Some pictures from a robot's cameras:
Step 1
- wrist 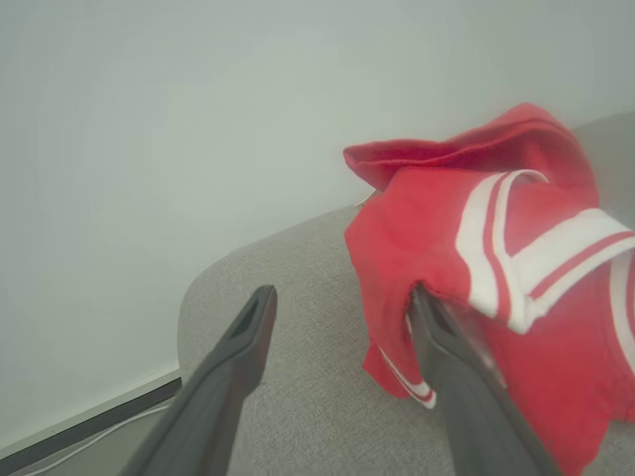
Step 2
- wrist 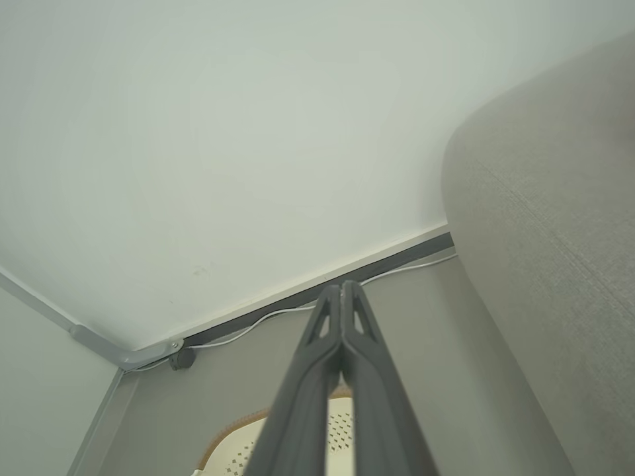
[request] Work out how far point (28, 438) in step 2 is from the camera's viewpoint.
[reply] 67.8 centimetres or so.
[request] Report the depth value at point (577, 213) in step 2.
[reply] Point (577, 213) in step 2 sits about 23.0 centimetres away.
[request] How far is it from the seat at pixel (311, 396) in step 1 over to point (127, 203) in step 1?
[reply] Roughly 44.3 centimetres in a straight line.
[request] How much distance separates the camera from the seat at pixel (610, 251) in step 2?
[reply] Its depth is about 19.7 centimetres.
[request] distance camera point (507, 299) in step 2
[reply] I'd estimate 32.1 centimetres.
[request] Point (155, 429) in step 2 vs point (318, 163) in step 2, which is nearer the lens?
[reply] Point (318, 163) in step 2 is the nearer one.
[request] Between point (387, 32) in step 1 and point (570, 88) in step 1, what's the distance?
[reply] That's roughly 51.2 centimetres.
